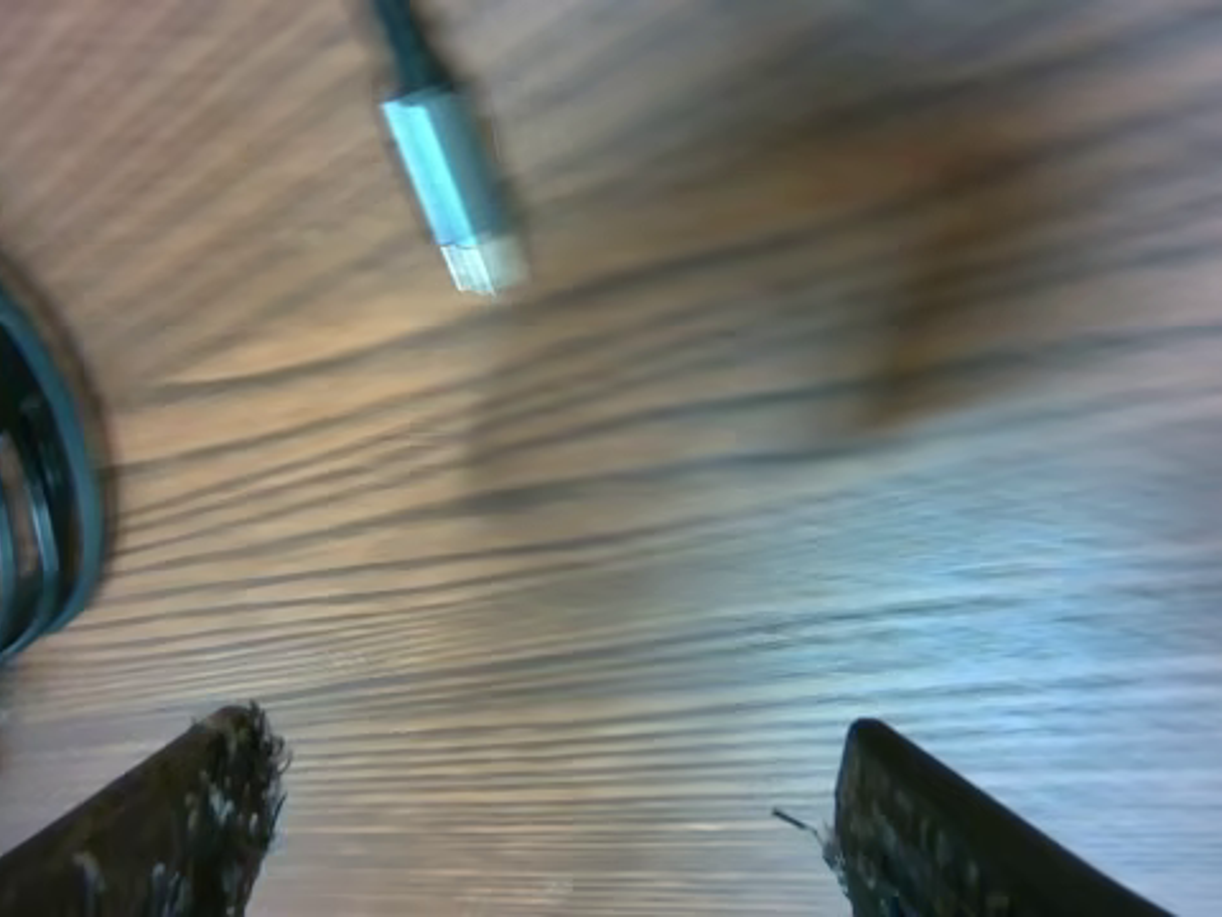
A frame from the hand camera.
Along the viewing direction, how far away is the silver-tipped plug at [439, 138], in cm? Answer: 12.1 cm
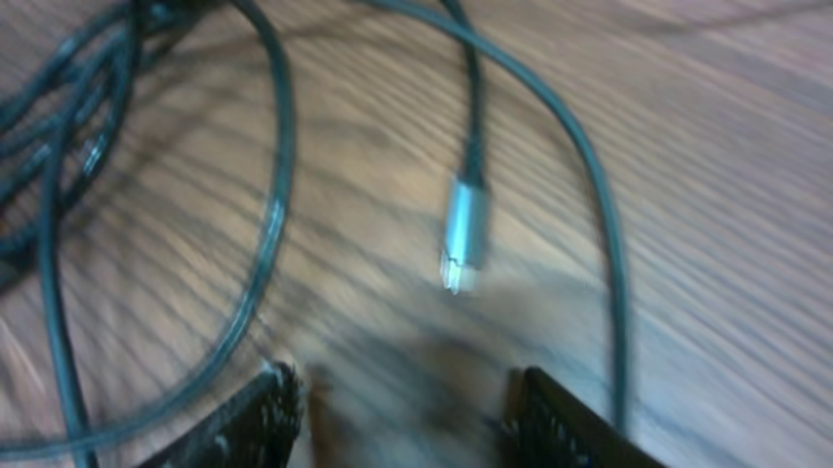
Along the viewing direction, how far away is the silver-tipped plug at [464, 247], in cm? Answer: 11.4 cm
